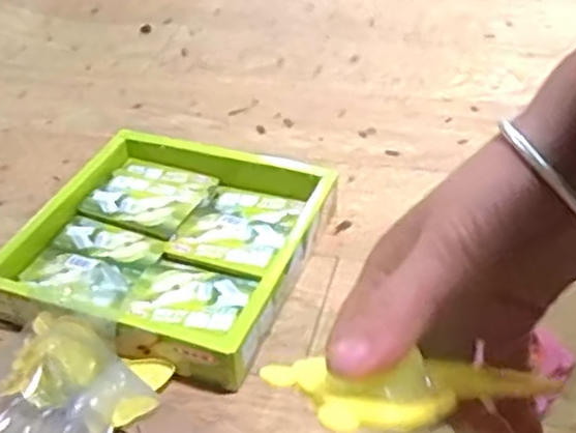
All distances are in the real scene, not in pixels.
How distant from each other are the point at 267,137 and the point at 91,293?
0.26m

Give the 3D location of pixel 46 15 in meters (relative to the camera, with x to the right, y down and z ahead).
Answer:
(-0.306, -0.254, 0.937)

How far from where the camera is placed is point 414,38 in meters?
0.87

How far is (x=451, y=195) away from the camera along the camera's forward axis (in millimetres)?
271

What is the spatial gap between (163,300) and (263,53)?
1.358ft

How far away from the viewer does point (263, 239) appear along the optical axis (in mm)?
582

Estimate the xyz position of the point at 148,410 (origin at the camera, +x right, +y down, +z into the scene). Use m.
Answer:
(-0.088, 0.123, 0.473)

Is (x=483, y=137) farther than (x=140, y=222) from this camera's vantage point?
Yes

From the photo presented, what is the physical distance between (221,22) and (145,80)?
16.4 centimetres

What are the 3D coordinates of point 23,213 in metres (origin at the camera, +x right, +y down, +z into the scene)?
(-0.228, -0.002, 0.637)

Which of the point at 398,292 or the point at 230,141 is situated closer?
the point at 398,292

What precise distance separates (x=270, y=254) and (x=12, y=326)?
0.20 metres

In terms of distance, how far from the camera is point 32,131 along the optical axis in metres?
0.74

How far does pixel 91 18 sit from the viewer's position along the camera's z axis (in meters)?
0.95

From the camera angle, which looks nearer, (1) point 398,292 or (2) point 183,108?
(1) point 398,292

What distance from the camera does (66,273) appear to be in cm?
55.6

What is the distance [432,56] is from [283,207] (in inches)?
12.42

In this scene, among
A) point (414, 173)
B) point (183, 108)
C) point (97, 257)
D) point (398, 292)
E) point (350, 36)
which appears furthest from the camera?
point (350, 36)

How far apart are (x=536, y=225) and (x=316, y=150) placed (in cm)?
44.4

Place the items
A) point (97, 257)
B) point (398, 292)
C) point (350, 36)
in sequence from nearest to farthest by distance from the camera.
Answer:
point (398, 292)
point (97, 257)
point (350, 36)

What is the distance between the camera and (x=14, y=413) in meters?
0.46

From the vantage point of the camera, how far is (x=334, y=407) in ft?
0.78

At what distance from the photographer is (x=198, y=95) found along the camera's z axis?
2.565ft
